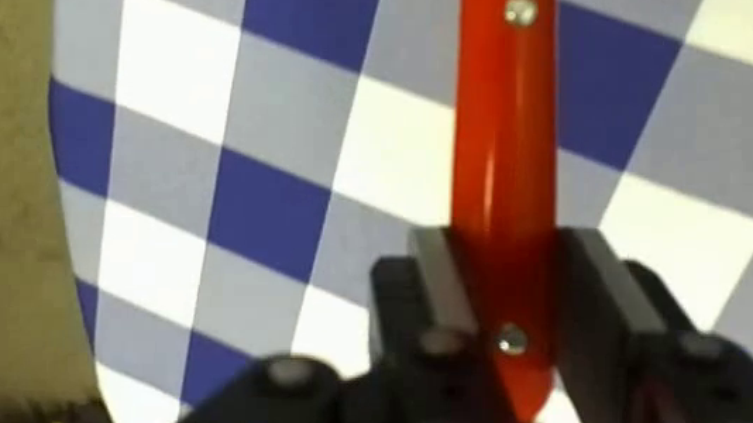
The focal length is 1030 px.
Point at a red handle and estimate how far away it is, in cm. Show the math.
Pixel: (504, 157)
Edge pixels: (454, 150), (554, 150)
Size in pixels = 554 - 454 = 100 px
Physical size ≈ 1.5 cm
Depth = focal length × physical size / size in pixels = 1030 × 1.5 / 100 = 15.4 cm
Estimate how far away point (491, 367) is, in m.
0.124
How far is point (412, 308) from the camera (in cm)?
14.6
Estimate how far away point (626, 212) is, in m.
0.302
